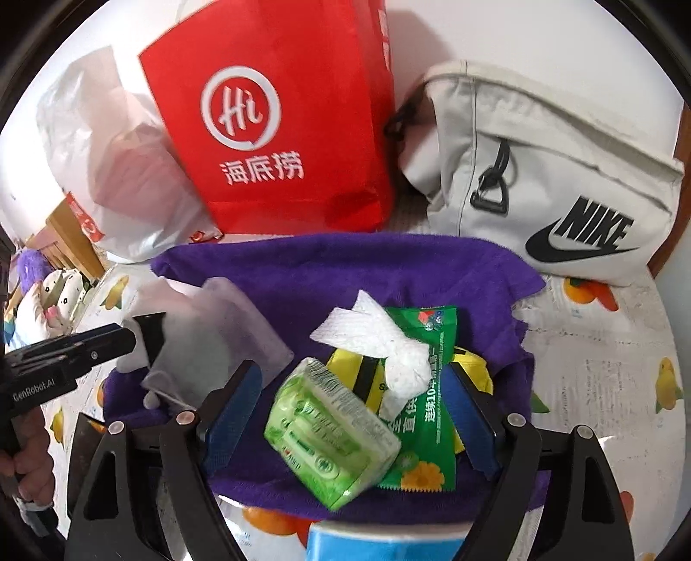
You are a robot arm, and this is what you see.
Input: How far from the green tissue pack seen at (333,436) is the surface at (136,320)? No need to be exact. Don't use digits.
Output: Seventeen centimetres
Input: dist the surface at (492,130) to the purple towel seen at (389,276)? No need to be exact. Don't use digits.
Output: Fifteen centimetres
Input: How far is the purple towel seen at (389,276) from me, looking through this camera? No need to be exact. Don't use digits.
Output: Twenty-three centimetres
